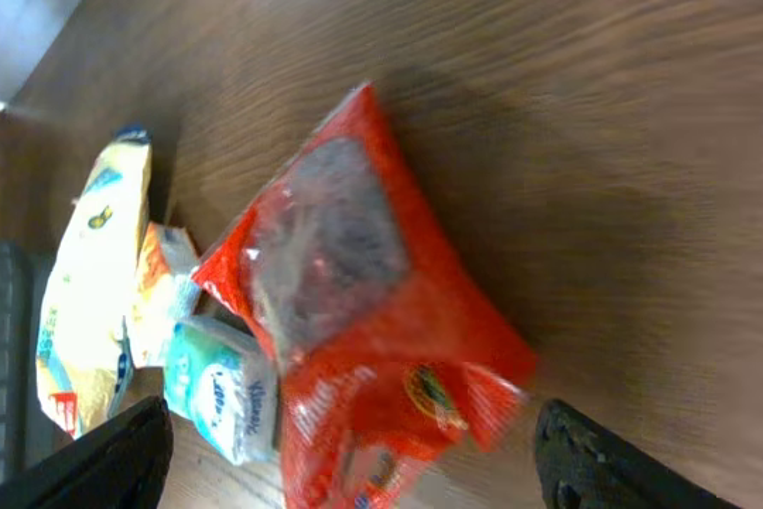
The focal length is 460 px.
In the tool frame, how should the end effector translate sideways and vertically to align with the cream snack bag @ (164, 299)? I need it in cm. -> 10.3 centimetres to the left and 5.6 centimetres down
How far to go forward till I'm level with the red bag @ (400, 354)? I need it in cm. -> Approximately 2.0 centimetres
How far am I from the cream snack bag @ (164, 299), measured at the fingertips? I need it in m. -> Approximately 0.187 metres
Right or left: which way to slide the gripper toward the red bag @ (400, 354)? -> Right
